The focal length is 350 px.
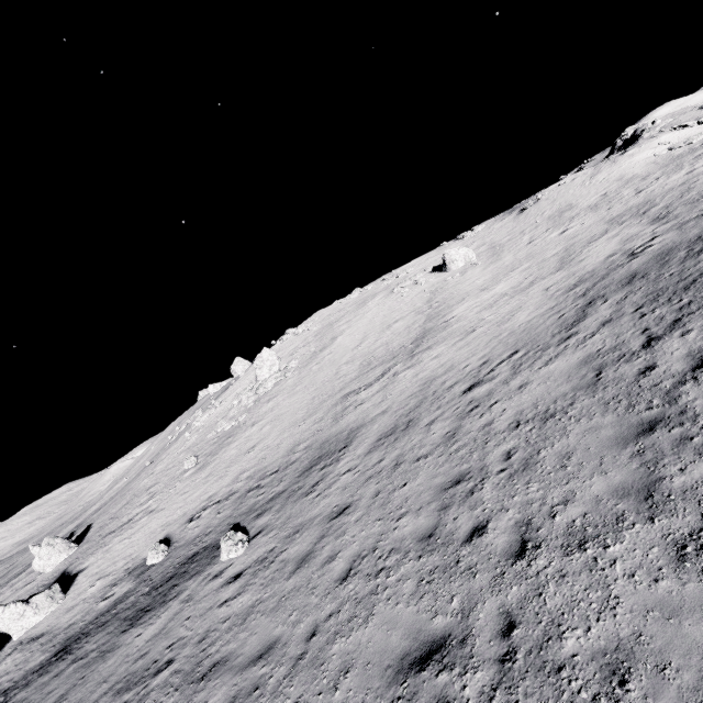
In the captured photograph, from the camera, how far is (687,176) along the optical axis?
921 inches

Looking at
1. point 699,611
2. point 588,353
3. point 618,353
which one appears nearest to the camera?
point 699,611

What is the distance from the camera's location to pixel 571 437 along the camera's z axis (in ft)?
26.0

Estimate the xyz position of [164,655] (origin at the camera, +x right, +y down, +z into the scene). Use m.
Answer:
(-5.11, 8.29, 9.59)

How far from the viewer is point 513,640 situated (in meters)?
4.89

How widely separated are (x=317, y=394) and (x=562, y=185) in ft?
125

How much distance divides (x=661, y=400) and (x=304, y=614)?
8.96 m

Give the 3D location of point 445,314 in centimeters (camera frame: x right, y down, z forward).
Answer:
(715, -280, 2677)

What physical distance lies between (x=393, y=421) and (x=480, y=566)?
30.0ft

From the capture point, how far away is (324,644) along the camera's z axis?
6766mm

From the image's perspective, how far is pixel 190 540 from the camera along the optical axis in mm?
16578

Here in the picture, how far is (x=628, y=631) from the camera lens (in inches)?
167

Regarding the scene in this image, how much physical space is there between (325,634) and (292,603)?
1.75m

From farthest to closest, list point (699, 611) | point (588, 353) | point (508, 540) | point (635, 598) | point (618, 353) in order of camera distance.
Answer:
1. point (588, 353)
2. point (618, 353)
3. point (508, 540)
4. point (635, 598)
5. point (699, 611)

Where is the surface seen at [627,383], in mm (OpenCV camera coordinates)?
(6662, 781, 8477)

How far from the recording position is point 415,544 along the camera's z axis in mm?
7793

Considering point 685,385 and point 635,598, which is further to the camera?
point 685,385

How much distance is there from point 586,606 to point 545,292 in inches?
683

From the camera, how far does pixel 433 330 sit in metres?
25.1

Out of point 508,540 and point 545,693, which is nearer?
point 545,693

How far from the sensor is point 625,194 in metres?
28.3

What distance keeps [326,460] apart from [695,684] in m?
13.2

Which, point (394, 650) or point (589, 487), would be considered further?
point (589, 487)
